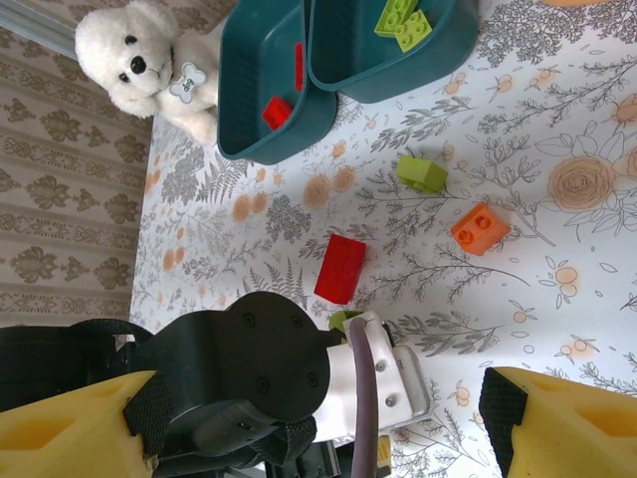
Quick sanity check: is the loose orange lego at (480, 227) closer than 9.6 cm to the end effector tips? True or false? -> false
Which way, and how far, should the hand shift sideways to be centered on the loose green lego at (421, 173)? A rough figure will do. -> right by 8 cm
Robot, how far forward along the gripper's pointing direction is the loose green lego at (421, 173) from your fingertips? A rough figure will do. -> 24 cm
